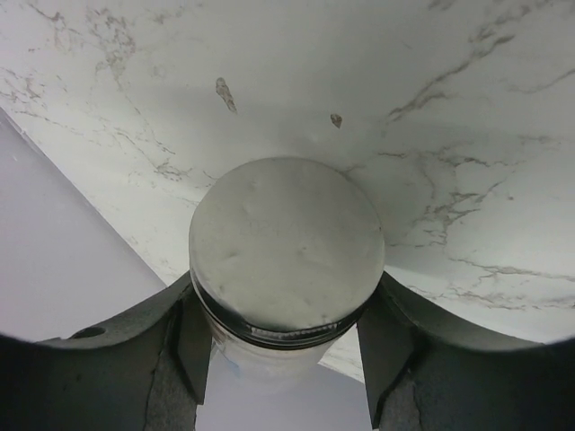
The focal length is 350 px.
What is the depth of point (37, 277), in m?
0.25
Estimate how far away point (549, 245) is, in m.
0.10
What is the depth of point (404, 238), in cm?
13.0
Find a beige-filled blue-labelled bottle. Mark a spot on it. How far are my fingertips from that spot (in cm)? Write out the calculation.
Where the fingertips would meet: pixel (288, 260), depth ≈ 14.9 cm
Beige-filled blue-labelled bottle: pixel (288, 249), depth ≈ 10.1 cm
Ahead = object depth - fingertip depth = 10.1 - 14.9 = -4.8 cm
Right of the fingertips ≈ 0.1 cm
Down from the fingertips ≈ -0.9 cm
Distance = sqrt(ahead^2 + right^2 + down^2) = sqrt((-4.8)^2 + 0.1^2 + (-0.9)^2) = 4.9 cm
